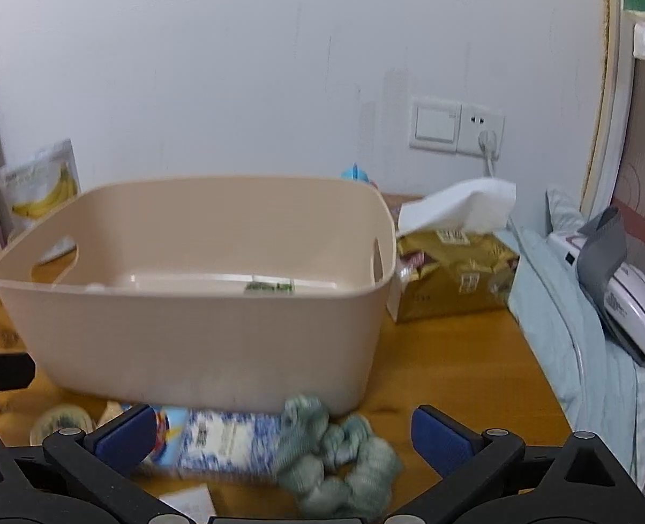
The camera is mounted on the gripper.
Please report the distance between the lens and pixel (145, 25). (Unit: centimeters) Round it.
The camera is 54 centimeters from pixel (145, 25).
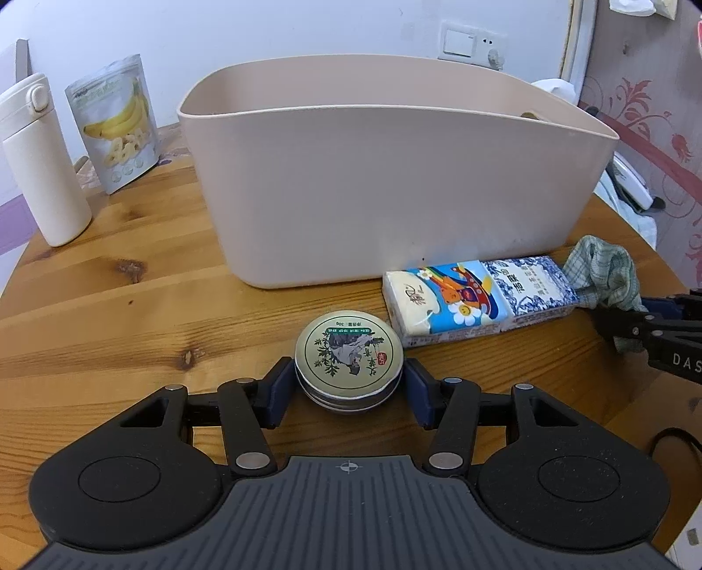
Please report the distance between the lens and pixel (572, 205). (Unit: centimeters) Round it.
The camera is 18 centimeters from pixel (572, 205).
